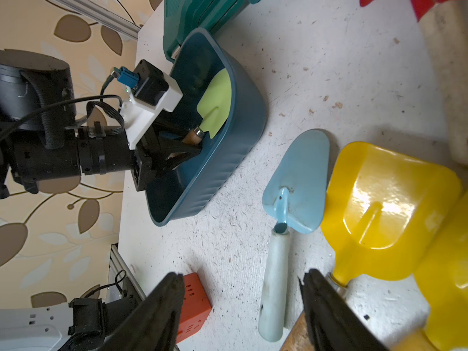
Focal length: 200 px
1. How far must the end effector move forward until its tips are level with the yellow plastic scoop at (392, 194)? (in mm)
48 mm.
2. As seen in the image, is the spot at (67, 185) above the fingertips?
Yes.
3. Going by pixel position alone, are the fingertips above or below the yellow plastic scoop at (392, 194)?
Below.
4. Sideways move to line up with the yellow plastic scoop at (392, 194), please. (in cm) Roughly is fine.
Right by 10 cm.
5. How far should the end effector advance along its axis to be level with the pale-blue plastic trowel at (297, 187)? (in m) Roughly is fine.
0.09 m.
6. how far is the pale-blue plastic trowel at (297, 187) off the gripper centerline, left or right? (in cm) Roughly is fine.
Right by 5 cm.
